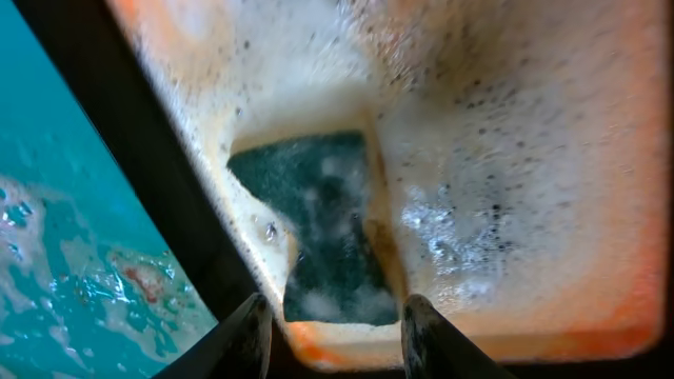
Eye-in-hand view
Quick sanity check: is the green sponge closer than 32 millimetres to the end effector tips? no
